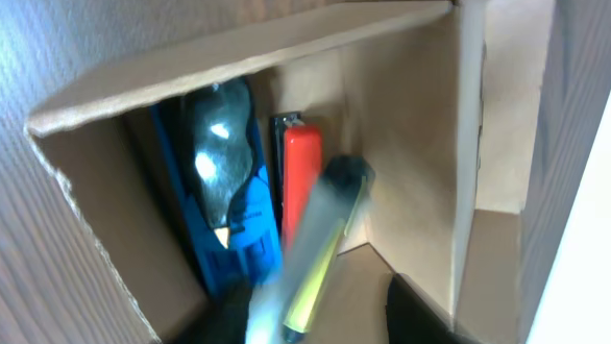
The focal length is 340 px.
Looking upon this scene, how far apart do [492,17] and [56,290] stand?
337 millimetres

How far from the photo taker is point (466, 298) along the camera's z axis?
22.7 centimetres

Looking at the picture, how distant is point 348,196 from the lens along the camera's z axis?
225 mm

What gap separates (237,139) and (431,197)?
0.347 feet

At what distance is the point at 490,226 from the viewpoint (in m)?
0.280

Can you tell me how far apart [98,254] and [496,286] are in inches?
10.49

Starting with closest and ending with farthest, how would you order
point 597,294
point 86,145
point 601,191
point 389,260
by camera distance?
point 86,145 → point 389,260 → point 601,191 → point 597,294

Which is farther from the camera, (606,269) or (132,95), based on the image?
(606,269)

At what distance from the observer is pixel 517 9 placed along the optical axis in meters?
0.219

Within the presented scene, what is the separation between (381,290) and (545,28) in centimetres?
21.0

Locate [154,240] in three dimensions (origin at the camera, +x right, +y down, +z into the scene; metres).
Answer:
(-0.072, 0.033, 0.164)

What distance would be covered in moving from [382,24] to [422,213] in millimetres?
118

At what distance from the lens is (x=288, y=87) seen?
0.210 meters

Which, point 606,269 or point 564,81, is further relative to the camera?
point 606,269

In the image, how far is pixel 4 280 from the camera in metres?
0.202

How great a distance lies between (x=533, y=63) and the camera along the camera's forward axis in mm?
232

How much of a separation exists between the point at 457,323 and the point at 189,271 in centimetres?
17.2

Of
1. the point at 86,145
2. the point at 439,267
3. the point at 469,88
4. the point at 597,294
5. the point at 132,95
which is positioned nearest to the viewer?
the point at 132,95

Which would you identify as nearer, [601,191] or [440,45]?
[440,45]

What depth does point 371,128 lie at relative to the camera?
0.703 ft

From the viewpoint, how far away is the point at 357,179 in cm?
22.8

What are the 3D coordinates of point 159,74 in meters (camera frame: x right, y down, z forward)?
(-0.045, -0.030, 0.104)

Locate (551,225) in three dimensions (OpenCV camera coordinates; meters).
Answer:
(0.287, 0.063, 0.385)
